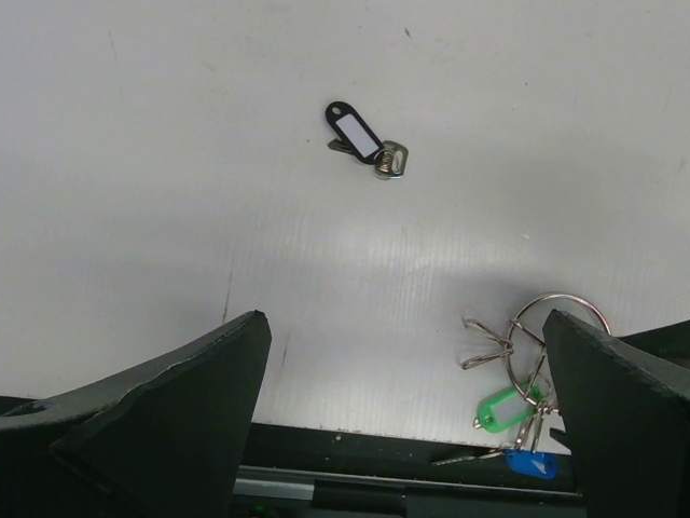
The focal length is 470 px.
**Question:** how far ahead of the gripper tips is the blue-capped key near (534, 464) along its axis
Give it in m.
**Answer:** 0.023 m

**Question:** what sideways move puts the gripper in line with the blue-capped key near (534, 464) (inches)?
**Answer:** 3.4 in to the right

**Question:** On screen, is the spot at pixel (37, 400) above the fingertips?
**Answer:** no

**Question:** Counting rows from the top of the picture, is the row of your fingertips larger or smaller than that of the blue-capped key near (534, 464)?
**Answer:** smaller

